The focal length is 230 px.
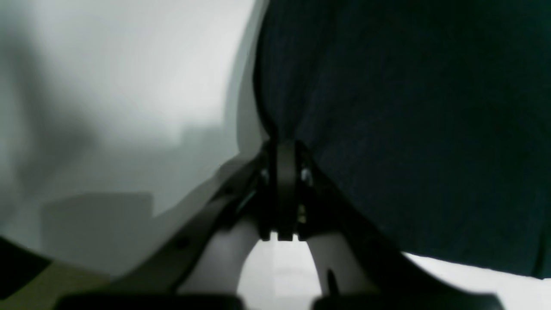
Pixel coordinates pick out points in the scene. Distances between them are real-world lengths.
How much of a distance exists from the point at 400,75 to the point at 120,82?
159mm

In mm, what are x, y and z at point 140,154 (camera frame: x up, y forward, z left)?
(2, 130, 78)

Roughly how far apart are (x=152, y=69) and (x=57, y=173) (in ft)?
0.250

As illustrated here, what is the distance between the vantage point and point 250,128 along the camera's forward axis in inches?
5.30

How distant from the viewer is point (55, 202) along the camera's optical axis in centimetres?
12.4

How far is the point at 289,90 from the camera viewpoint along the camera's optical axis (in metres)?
0.124

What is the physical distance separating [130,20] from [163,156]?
0.259 feet

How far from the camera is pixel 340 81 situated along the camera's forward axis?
12.9 cm

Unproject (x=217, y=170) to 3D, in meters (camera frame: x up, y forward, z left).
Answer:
(-0.008, 0.133, 0.036)

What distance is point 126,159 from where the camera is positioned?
129mm

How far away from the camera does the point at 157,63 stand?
0.132m

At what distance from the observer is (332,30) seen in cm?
12.8

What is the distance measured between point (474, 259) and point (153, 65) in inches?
8.52

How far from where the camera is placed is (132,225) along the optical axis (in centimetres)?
12.8

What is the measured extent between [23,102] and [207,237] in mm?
144

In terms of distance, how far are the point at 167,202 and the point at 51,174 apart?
6.3 centimetres

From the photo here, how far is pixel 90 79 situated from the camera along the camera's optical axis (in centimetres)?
12.8

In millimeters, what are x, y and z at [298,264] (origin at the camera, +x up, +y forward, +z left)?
(-62, 134, -10)
